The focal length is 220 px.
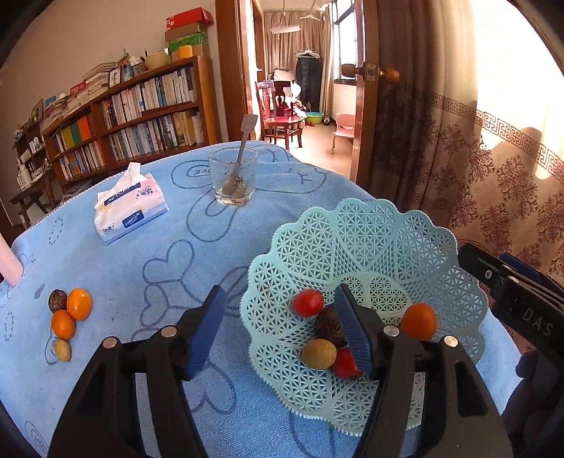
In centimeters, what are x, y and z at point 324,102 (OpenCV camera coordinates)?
(91.8, -266.8, 381.5)

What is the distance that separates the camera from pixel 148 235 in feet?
0.910

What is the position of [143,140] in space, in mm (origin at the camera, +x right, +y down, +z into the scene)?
(-862, -585, 1087)

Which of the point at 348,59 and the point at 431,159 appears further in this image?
the point at 348,59

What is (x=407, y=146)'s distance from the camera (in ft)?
2.618

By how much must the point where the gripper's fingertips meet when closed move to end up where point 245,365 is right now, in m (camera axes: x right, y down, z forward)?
(-0.030, 0.080, 0.030)

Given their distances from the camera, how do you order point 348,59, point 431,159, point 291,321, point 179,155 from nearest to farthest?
point 291,321
point 179,155
point 431,159
point 348,59

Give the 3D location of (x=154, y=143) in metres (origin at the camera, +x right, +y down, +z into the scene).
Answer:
(-0.785, -0.556, 1.112)

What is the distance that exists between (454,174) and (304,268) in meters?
0.795

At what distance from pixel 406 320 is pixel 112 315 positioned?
1.000 ft

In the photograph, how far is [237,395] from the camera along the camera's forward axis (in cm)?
13.8

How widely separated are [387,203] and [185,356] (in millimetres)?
220

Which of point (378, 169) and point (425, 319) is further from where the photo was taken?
point (378, 169)

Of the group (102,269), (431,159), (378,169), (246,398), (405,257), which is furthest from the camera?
(378,169)

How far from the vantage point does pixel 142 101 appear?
3.033 feet

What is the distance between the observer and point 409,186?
0.832 m

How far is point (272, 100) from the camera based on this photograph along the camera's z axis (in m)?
2.523

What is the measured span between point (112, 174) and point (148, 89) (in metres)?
0.680

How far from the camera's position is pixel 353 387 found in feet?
0.434

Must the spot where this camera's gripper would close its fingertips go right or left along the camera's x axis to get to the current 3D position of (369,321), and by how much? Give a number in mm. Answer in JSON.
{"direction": "right", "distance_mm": 38}

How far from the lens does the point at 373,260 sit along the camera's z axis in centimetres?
22.0

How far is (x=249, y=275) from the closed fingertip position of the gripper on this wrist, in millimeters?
47

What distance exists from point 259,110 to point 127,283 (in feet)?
8.649

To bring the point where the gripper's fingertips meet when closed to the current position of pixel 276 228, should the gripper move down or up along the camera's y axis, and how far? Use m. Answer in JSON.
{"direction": "up", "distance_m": 0.040}

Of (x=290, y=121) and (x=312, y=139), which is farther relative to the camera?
(x=312, y=139)

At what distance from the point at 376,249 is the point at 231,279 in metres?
0.162

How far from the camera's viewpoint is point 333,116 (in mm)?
3801
